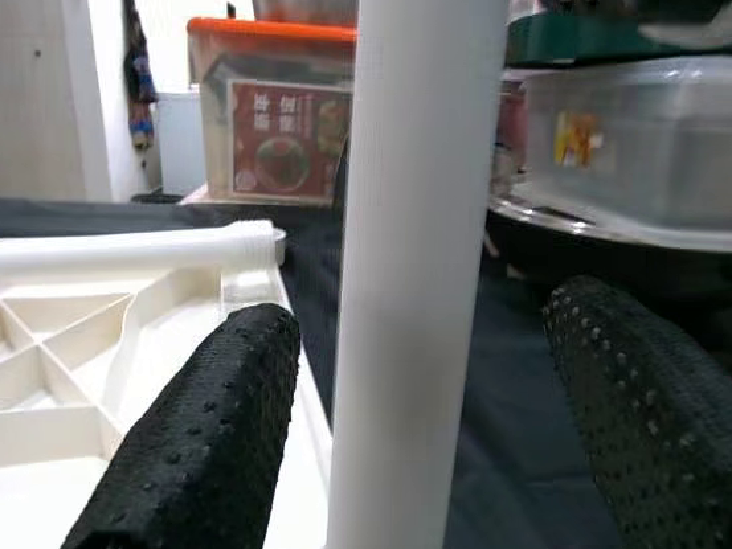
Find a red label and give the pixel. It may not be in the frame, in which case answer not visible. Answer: x=274, y=138
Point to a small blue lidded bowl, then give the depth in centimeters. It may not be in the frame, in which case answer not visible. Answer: not visible
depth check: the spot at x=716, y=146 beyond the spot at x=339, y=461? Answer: yes
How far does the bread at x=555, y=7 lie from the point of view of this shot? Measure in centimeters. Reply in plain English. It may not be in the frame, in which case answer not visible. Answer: not visible
